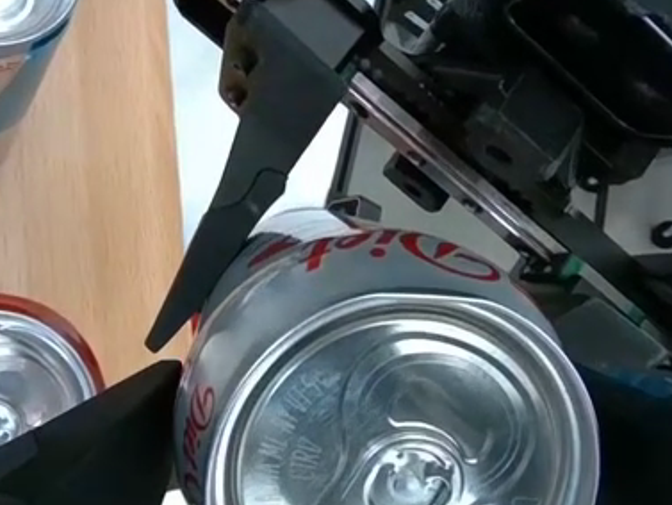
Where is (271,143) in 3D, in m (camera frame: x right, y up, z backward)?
(-0.015, 0.024, -0.131)

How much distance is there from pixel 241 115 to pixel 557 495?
97 millimetres

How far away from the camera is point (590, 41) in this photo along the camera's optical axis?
11.0 centimetres

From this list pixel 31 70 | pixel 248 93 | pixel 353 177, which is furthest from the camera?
pixel 353 177

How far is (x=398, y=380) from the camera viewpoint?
0.080 metres

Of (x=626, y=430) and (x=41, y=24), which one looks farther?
(x=41, y=24)

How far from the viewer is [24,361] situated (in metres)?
0.134

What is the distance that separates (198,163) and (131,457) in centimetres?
39.4

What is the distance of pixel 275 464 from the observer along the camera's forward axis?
77 millimetres

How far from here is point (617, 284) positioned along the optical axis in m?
0.161

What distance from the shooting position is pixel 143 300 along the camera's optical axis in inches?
10.73

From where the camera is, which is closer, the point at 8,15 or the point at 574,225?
the point at 8,15

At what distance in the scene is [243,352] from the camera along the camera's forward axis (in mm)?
79

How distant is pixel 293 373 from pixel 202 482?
0.019 metres

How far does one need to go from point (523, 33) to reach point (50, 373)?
13.4 cm

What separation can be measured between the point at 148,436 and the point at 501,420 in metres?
0.053

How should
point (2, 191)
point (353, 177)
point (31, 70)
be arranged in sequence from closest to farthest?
point (31, 70), point (2, 191), point (353, 177)

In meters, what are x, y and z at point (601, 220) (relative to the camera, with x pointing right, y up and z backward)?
(0.999, 0.119, -2.239)

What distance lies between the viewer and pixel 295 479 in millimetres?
78

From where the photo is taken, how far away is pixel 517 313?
0.079m

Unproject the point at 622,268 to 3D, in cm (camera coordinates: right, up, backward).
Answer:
(7.9, -0.5, -16.3)

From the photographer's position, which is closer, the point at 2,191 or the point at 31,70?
the point at 31,70
